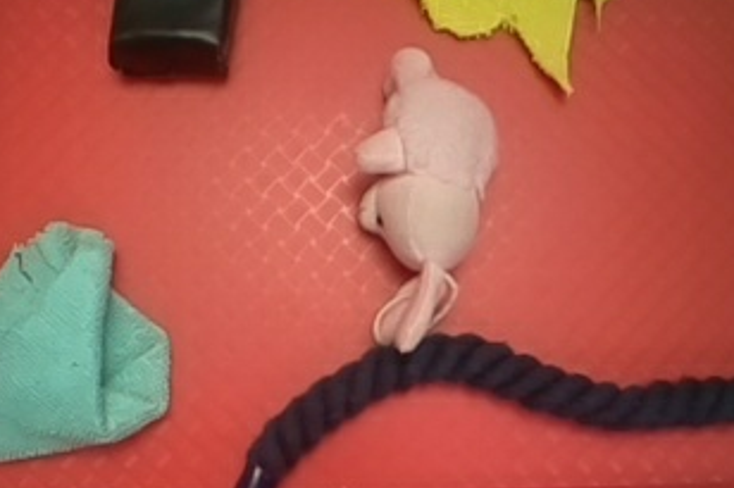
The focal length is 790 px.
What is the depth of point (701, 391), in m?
0.28
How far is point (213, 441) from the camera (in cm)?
27.6
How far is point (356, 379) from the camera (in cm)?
27.1
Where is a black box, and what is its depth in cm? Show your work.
Pixel: (179, 5)
Edge pixels: (116, 4), (237, 8)
Size in the image = √((237 − 116)² + (8 − 4)²) = 121 px
True size ≈ 4.1 cm
Distance = focal length × true size ÷ size in the image = 790 × 4.1 ÷ 121 = 26.8 cm
